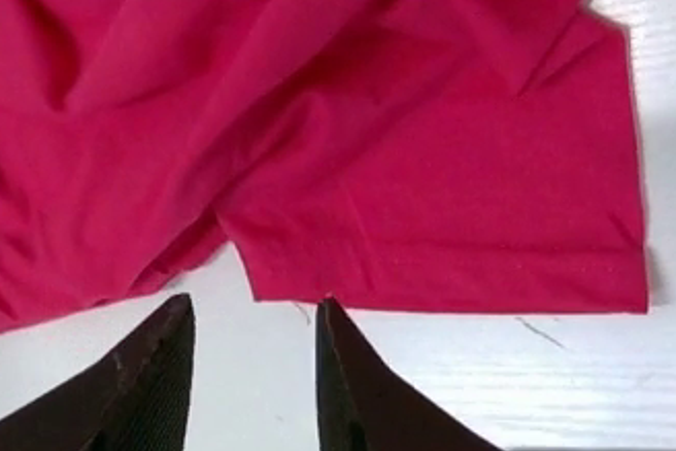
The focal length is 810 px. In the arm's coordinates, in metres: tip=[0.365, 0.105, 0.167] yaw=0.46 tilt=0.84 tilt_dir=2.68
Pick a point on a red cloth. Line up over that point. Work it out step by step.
Red cloth: pixel (268, 15)
Going straight down, the gripper lands at: (523, 178)
Gap right in the image ~ -0.073 m
Gap up in the image ~ 0.053 m
Image right, in the arm's axes = (cos(yaw), sin(yaw)) = (cos(0.46), sin(0.46)) = (0.896, 0.444)
Image up, in the arm's axes = (-sin(yaw), cos(yaw)) = (-0.444, 0.896)
Move = gap right * image right + gap up * image up = -0.073 * (0.896, 0.444) + 0.053 * (-0.444, 0.896) = (-0.089, 0.015) m
Goal = tip + move = (0.365, 0.105) + (-0.089, 0.015) = (0.276, 0.120) m
Distance to move = sqrt((-0.089)**2 + 0.015**2) = 0.090 m
Already lined up (within 0.02 m)? 0.090 >= 0.02, so no
